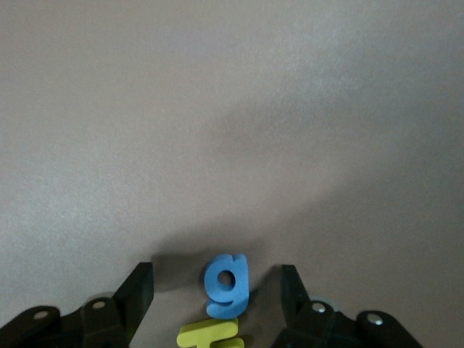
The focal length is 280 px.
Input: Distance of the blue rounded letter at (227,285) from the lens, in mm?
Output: 155 mm
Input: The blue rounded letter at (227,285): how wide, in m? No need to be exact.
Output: 0.02 m
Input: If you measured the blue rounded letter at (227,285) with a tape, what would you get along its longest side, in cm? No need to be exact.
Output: 3 cm
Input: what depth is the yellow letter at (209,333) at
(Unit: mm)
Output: 149 mm
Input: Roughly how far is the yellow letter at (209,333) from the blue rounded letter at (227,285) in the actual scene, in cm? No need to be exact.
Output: 3 cm
